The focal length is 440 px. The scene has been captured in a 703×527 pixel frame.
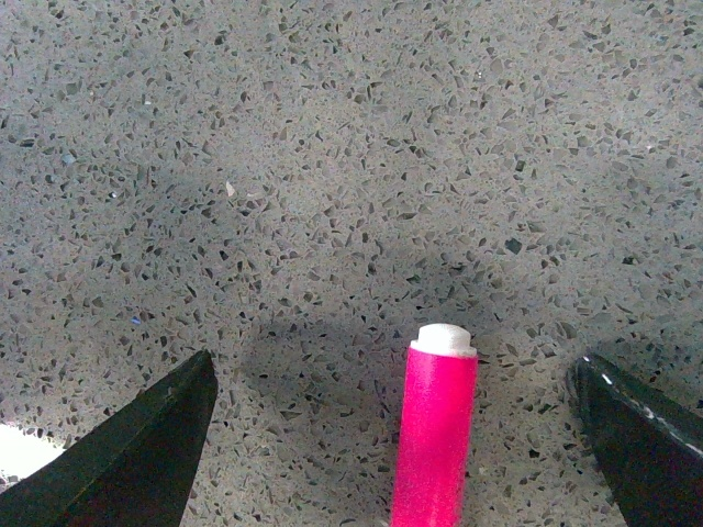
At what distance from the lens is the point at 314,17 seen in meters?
0.120

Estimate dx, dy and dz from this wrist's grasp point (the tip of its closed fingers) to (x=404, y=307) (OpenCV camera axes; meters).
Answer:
(0.005, -0.013, 0.009)

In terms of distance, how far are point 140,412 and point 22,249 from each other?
0.270 ft

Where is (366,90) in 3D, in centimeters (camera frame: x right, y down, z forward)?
(0.4, -4.8, 11.6)

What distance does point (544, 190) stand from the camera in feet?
0.353

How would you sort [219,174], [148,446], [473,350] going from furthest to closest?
1. [219,174]
2. [473,350]
3. [148,446]

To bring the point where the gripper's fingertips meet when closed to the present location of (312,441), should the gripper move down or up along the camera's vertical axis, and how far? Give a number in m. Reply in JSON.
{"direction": "down", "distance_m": 0.021}

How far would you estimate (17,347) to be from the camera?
12.2cm

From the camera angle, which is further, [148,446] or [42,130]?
[42,130]

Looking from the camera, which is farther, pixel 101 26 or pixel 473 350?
pixel 101 26

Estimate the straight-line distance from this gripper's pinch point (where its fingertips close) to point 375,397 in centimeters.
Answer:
1.3

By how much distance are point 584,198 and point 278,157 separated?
7.8 centimetres

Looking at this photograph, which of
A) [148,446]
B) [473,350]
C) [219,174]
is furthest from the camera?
[219,174]

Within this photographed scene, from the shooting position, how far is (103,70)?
0.128 metres

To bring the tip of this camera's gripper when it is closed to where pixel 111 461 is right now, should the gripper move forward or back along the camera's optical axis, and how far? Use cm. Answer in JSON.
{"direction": "back", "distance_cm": 3.6}

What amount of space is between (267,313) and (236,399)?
0.92 inches

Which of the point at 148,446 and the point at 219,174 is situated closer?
the point at 148,446

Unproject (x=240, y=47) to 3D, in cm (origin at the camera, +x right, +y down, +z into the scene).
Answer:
(-3.2, -6.2, 12.2)

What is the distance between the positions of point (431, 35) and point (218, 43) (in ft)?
0.196

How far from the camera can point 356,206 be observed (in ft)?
0.372

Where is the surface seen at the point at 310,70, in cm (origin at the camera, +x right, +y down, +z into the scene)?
(-1.1, -5.4, 11.9)

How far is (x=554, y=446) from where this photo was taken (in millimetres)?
102

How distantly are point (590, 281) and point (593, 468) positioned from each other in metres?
0.043

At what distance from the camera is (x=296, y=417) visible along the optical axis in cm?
11.0

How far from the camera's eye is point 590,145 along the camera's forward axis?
0.352 feet

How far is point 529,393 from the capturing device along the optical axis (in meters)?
0.104

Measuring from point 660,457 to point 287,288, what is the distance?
0.085 meters
